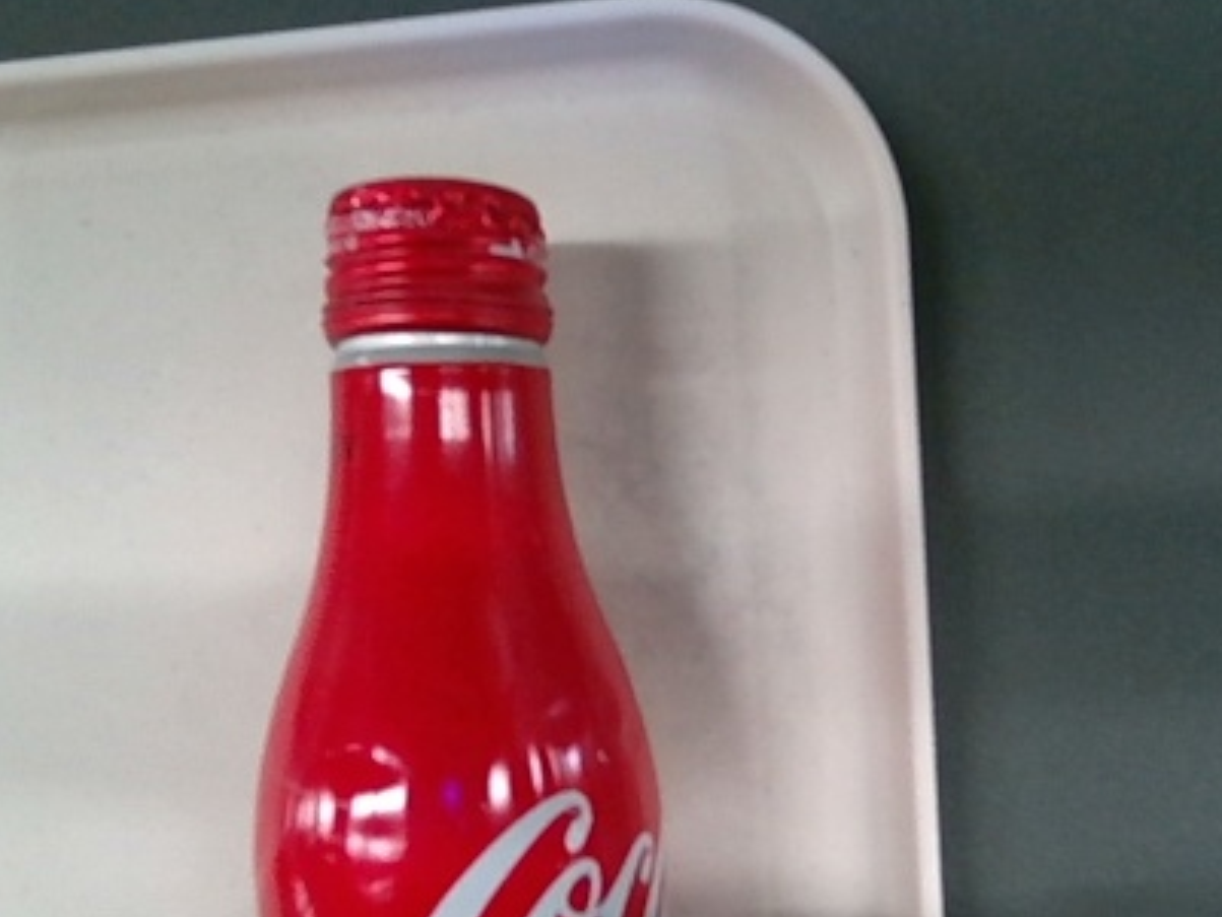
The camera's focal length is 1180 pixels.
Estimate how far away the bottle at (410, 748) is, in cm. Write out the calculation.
Physical size: about 4.5 cm
Edge pixels: (267, 756), (644, 737)
Size in the image = sqrt((644 - 267)^2 + (756 - 737)^2) = 377 px
Distance = focal length * physical size / size in the image = 1180 * 4.5 / 377 = 14.1 cm
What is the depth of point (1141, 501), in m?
0.173
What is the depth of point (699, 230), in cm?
17.3
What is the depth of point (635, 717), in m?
0.148
